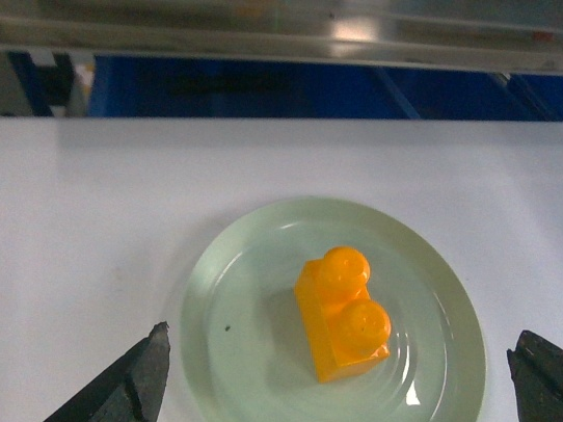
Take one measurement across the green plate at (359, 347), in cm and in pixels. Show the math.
Actual size ≈ 18.5 cm
Opposite edges: (181, 347), (483, 347)
Apparent size = 483 - 181 = 302 px
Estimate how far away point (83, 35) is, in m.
0.243
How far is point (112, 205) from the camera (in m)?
0.280
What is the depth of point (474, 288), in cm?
30.7
